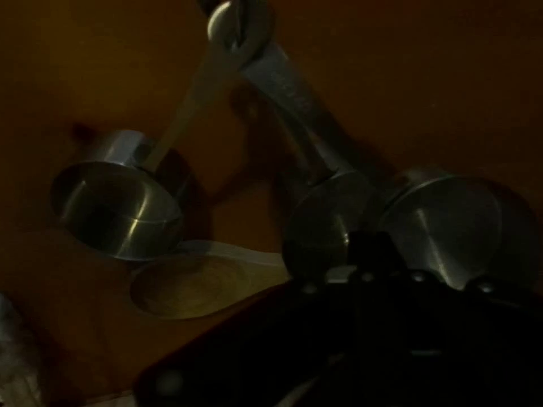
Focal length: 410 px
**Question:** Depth check: which is nearer the camera, the point at (100, 309) or the silver measuring cups at (116, 211)? Answer in a sentence.
**Answer:** Of the point at (100, 309) and the silver measuring cups at (116, 211), the lower depth value goes to the silver measuring cups at (116, 211).

**Question:** Of the point at (31, 333) and the point at (69, 207), which has the smaller depth? Answer in a sentence.
**Answer:** Depth-wise, of the point at (31, 333) and the point at (69, 207), the nearer is the point at (69, 207).

**Question:** I'm checking: the point at (39, 224) further than 10 centimeters from the camera?
**Answer:** yep

**Question:** What's the camera depth reading for the point at (520, 33) (cm)? Answer in a sentence.
**Answer:** From where the picture was taken, the point at (520, 33) is about 22.7 centimeters away.

**Question:** So how far away from us is the point at (449, 27) in this picture (cm)? Tell me briefly.
**Answer:** The point at (449, 27) is at a depth of 21.7 centimeters.

**Question:** What's the camera depth reading for the point at (210, 145) (cm)? Answer in a sentence.
**Answer:** Looking through the camera, the point at (210, 145) is about 22.5 centimeters away.

**Question:** Based on this photo, what's the distance between the point at (31, 333) and the silver measuring cups at (116, 211) (cm)? Answer in a sentence.
**Answer:** The distance of the point at (31, 333) from the silver measuring cups at (116, 211) is about 10.8 centimeters.

